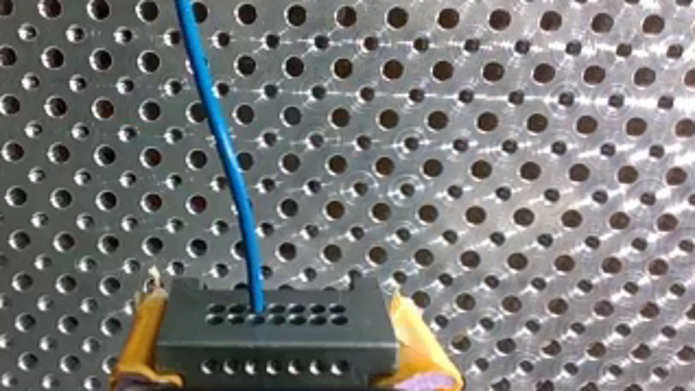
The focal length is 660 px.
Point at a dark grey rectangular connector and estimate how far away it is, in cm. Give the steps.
Position in the image: (320, 339)
Edges: (160, 333), (394, 333)
Span in pixels = 394 - 160 = 234 px
Physical span ~ 4.0 cm
Depth = focal length * physical span / span in pixels = 660 * 4.0 / 234 = 11.3 cm
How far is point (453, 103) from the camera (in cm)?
27.1
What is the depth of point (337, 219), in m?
0.287
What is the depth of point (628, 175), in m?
0.279
